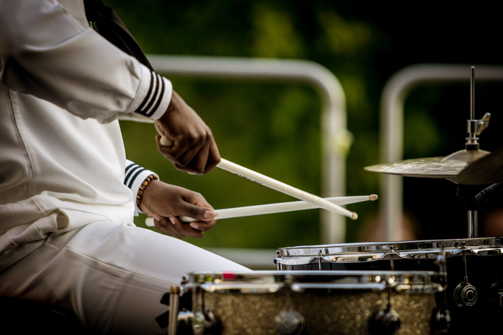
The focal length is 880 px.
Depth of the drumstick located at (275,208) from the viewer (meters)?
1.50m
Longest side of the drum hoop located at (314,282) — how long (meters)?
0.33m
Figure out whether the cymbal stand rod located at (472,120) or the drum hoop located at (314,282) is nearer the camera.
the drum hoop
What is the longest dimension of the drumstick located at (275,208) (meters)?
0.39m
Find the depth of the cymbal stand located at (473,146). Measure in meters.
1.62m
